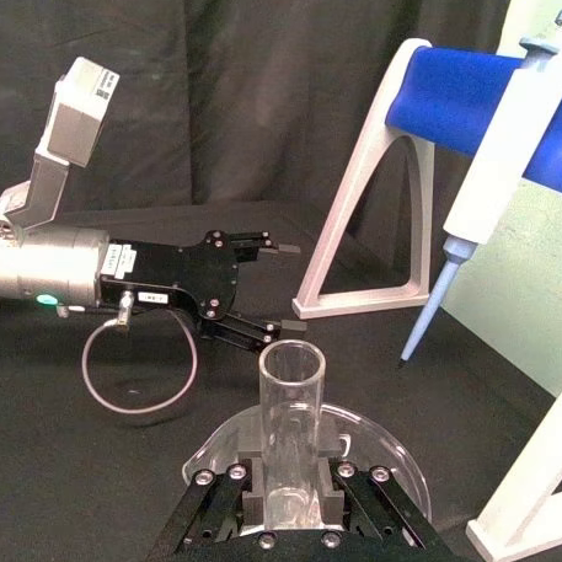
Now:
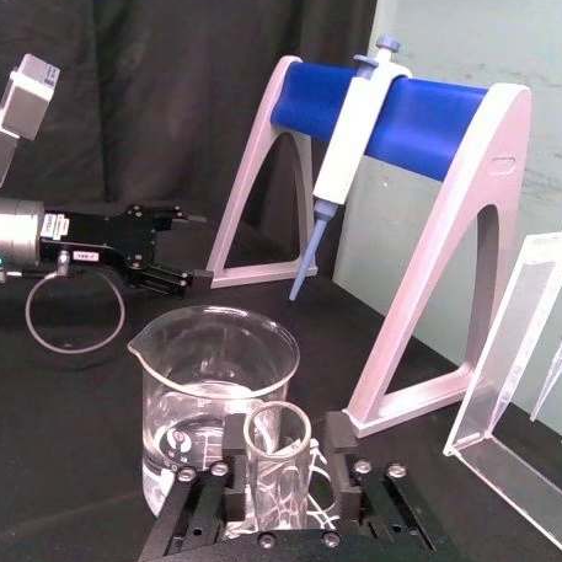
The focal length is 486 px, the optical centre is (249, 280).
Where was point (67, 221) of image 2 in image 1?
[133, 254]
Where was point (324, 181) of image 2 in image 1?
[460, 213]
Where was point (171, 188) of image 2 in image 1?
[262, 189]
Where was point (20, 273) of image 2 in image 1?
[83, 308]
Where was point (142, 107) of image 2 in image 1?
[234, 100]
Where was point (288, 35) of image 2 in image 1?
[405, 8]
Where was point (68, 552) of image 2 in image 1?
out of view
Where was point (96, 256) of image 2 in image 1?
[165, 298]
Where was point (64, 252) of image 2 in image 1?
[128, 293]
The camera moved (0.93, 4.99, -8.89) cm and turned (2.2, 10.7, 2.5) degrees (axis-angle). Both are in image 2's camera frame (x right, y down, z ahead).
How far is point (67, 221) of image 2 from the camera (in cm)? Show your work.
Match in image 1: (133, 254)
Lens distortion: small
Corrected for the turn = (133, 254) rotated by (-2.2, -10.7, -2.5) degrees = (31, 279)
Shift in y = 279 − 221 = 58 px
Pixels from centre = 279 − 280 = -1 px
Depth = (focal length × move down − pixels from centre × move ahead) ÷ shift = (486 × 4.99 − (-1) × (-8.89)) ÷ 58 = (2425.14 − 8.89) ÷ 58 = 2416.25 ÷ 58 = 41.7 cm
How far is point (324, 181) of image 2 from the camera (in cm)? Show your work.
Match in image 1: (460, 213)
Lens distortion: small
Corrected for the turn = (460, 213) rotated by (-2.2, -10.7, -2.5) degrees = (356, 229)
Shift in y = 229 − 181 = 48 px
Pixels from centre = 229 − 280 = -51 px
Depth = (focal length × move down − pixels from centre × move ahead) ÷ shift = (486 × 4.99 − (-51) × (-8.89)) ÷ 48 = (2425.14 − 453.39) ÷ 48 = 1971.75 ÷ 48 = 41.1 cm
